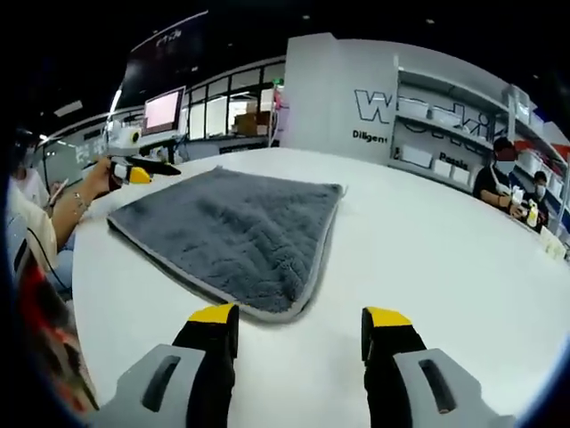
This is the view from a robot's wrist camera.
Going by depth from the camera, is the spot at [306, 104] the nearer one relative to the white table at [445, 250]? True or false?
false
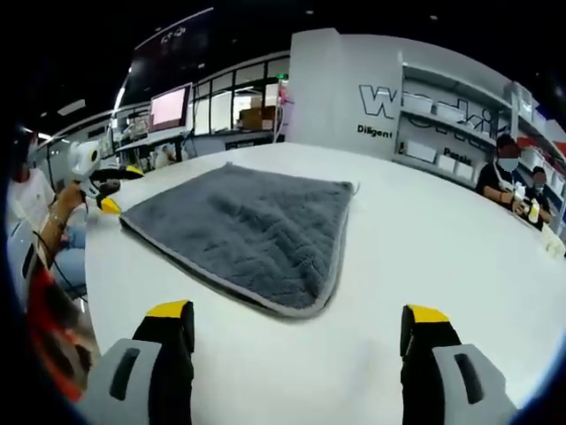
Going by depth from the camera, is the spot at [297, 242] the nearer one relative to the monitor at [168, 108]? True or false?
true
